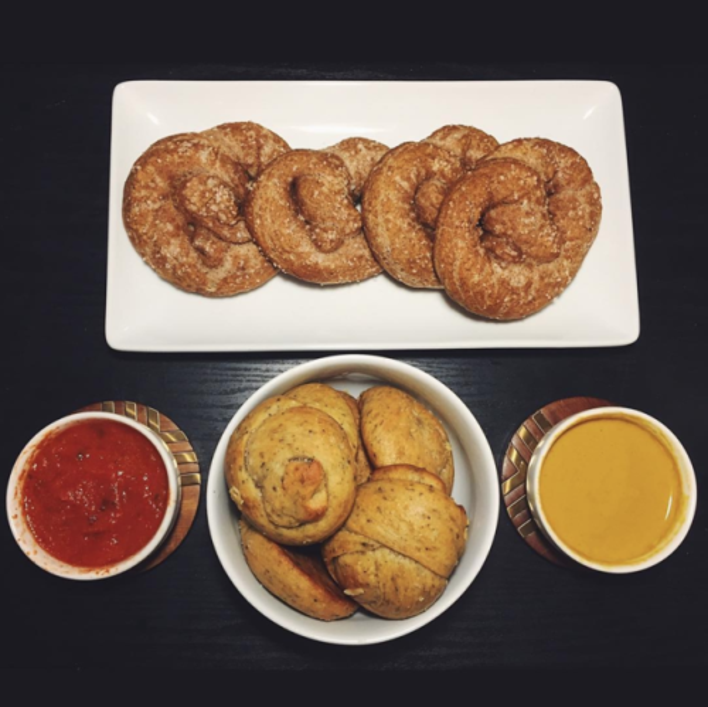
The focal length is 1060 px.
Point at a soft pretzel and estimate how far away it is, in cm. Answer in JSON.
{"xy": [517, 228], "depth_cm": 59.8}
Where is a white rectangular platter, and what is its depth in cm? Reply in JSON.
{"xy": [374, 298], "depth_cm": 62.6}
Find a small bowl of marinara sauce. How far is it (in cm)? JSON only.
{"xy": [92, 496], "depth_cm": 57.3}
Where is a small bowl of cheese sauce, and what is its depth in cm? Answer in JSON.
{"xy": [612, 489], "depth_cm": 58.8}
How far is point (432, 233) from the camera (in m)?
0.61
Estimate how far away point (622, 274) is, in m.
0.63
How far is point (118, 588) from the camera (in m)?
0.61
